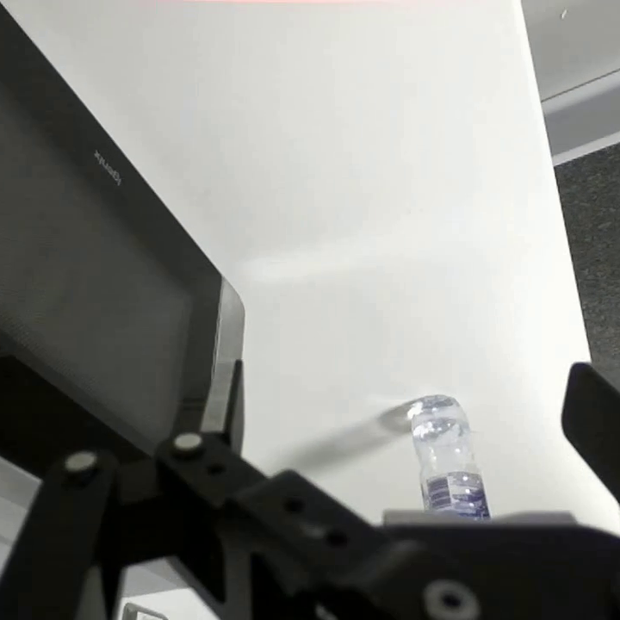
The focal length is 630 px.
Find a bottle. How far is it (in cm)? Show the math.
Location: (452, 487)
Edges: (420, 465), (472, 454)
Span in pixels = √((472 - 420)² + (465 - 454)²) = 53 px
Actual span ≈ 6.2 cm
Distance from the camera = focal length · actual span / span in pixels = 630 · 6.2 / 53 = 73.7 cm
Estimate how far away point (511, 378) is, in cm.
66.3
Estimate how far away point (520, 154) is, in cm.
44.7
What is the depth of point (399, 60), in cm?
39.3
